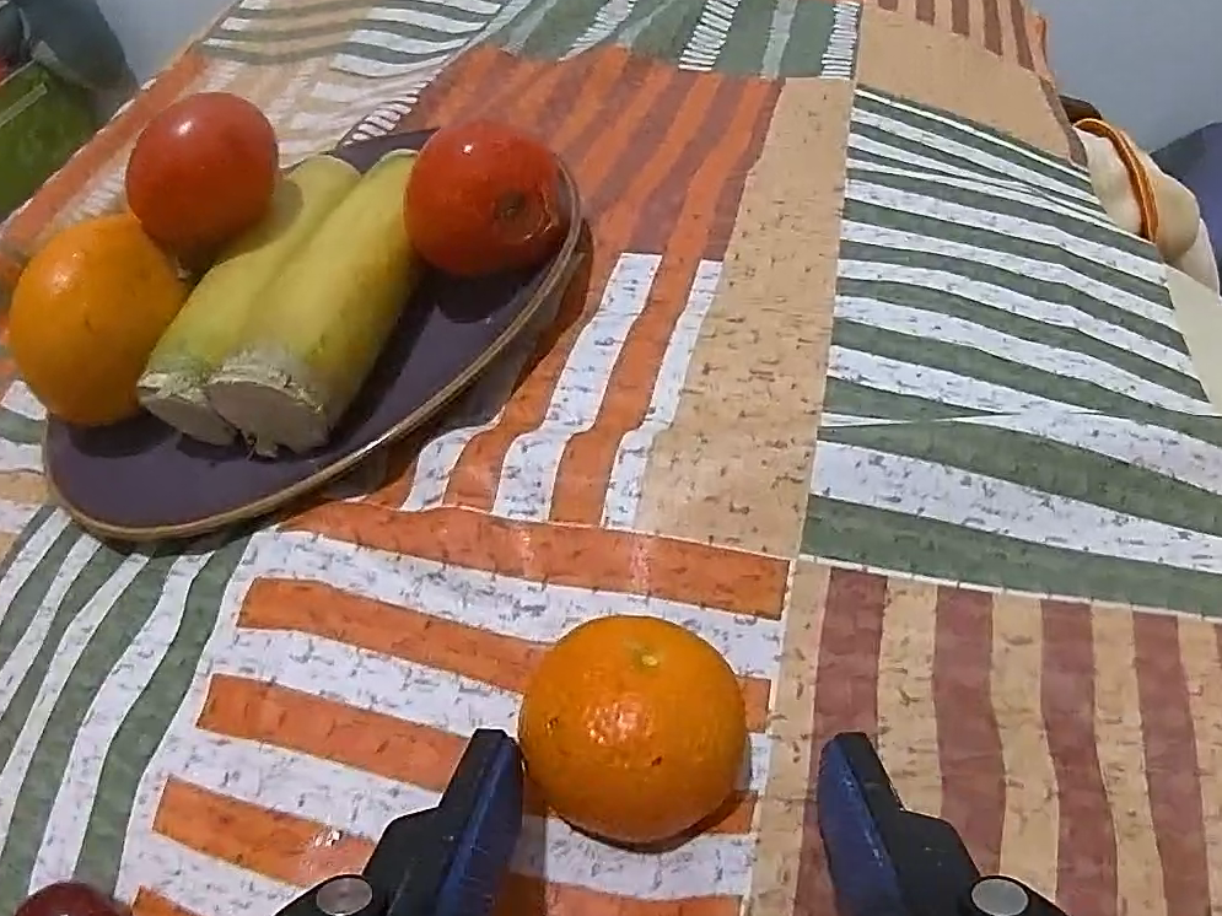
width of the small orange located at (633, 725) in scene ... 3.7 cm
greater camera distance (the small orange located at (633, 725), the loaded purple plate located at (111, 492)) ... the loaded purple plate
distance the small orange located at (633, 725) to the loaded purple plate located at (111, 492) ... 17.4 cm
